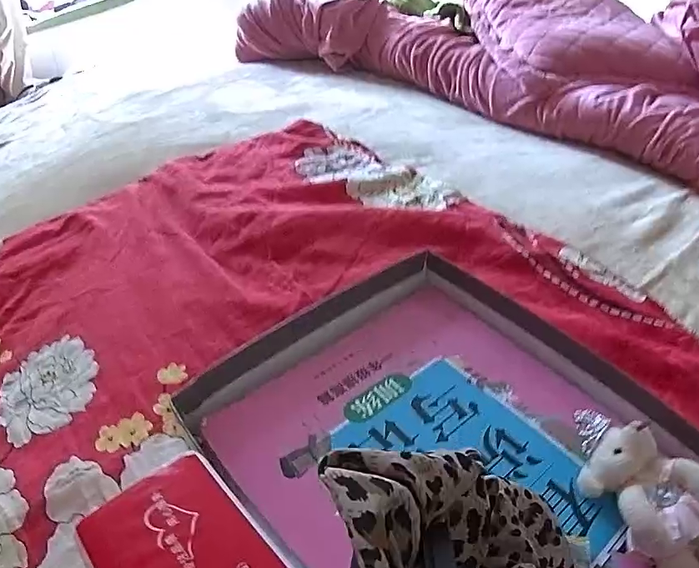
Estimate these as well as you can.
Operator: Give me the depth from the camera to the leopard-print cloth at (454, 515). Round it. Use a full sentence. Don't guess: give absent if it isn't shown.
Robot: Along the camera's viewing axis, the leopard-print cloth at (454, 515) is 11 centimetres out.
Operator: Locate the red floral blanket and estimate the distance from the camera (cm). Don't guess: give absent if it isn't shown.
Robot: (77, 273), 49 centimetres
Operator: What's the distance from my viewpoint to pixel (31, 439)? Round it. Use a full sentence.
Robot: From the viewpoint of this photo, pixel (31, 439) is 33 centimetres away.
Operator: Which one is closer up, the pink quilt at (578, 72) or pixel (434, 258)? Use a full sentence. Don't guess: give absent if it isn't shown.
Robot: Weighing the pink quilt at (578, 72) against pixel (434, 258) for camera distance, the nearer is pixel (434, 258).
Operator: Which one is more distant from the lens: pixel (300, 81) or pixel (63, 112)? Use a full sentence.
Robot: Of pixel (300, 81) and pixel (63, 112), the more distant from the viewpoint is pixel (63, 112).
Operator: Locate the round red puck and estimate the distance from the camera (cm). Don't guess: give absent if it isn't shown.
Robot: absent
